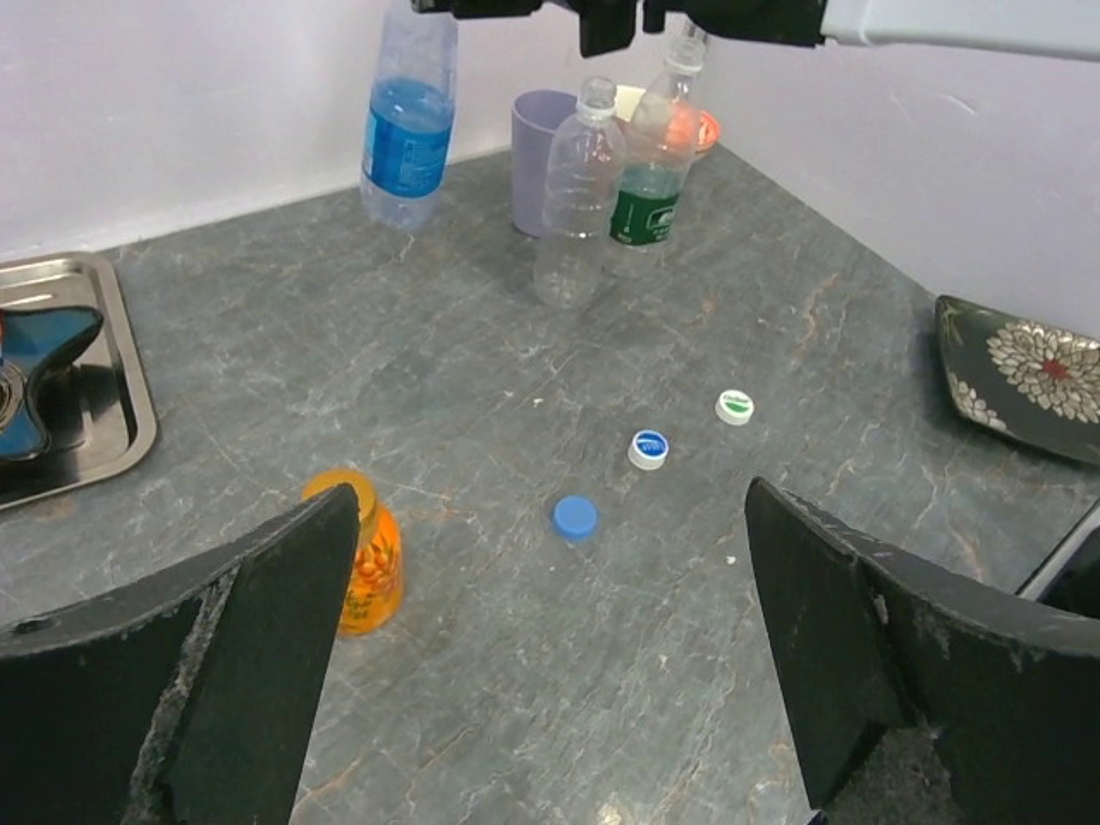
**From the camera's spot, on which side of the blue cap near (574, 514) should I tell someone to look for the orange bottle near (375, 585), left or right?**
left

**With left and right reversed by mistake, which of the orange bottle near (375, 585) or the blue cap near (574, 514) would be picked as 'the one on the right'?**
the orange bottle

